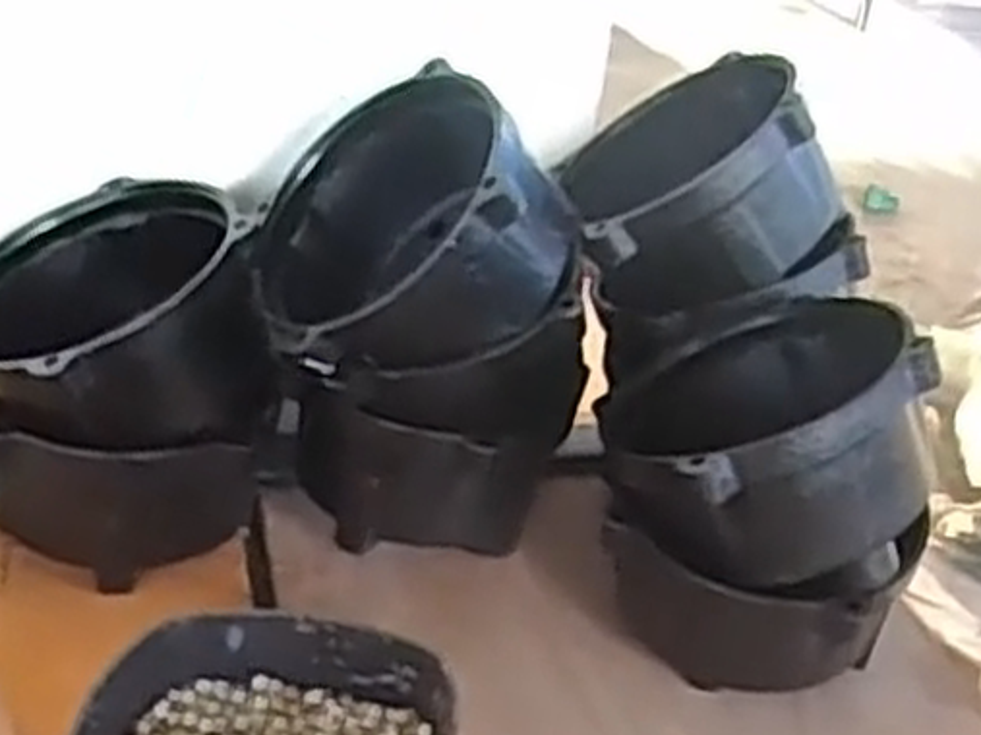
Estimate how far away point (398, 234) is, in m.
0.57
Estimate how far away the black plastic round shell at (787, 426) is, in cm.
59.2
